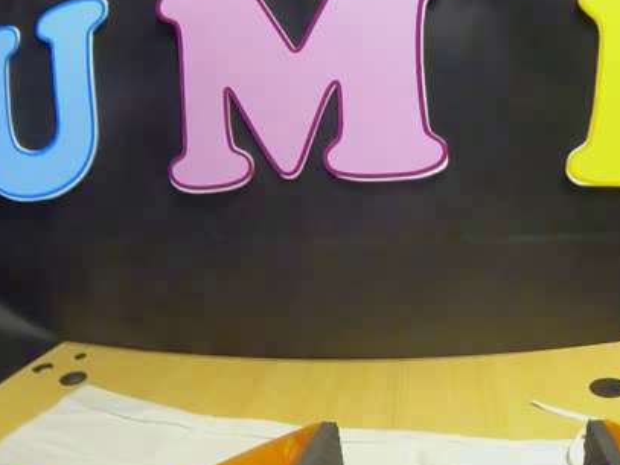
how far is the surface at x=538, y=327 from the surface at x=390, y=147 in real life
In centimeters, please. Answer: 37.0 cm
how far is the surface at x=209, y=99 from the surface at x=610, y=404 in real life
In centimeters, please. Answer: 66.8 cm
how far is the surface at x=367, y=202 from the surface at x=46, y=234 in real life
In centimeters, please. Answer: 50.2 cm
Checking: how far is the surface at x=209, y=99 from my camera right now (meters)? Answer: 0.561 m
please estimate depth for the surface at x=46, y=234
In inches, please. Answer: 26.9 in
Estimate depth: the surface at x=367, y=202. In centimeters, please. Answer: 58.8 cm
